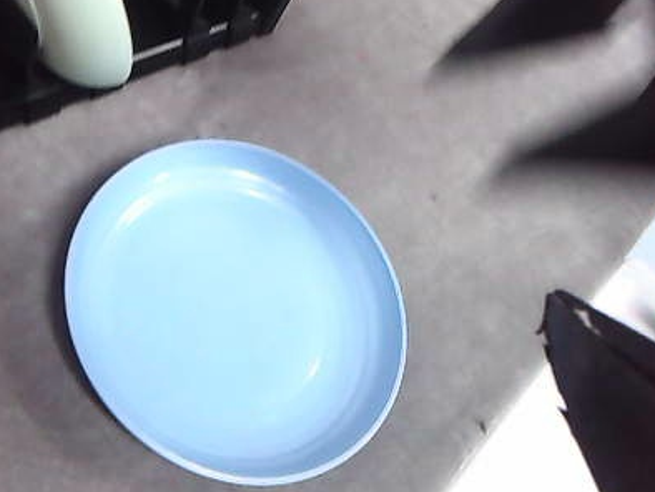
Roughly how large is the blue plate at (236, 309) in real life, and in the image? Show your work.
True size ≈ 19.6 cm
Edge pixels: (105, 183), (364, 441)
Size in the image = √((364 - 105)² + (441 - 183)²) = 366 px
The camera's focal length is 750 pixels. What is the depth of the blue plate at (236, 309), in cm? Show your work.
Depth = focal length · true size / size in the image = 750 · 19.6 / 366 = 40.2 cm
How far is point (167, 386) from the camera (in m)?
0.394
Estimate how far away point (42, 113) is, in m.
0.463
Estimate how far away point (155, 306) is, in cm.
41.8
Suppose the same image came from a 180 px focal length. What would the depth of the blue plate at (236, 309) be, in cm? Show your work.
Depth = focal length · true size / size in the image = 180 · 19.6 / 366 = 9.6 cm
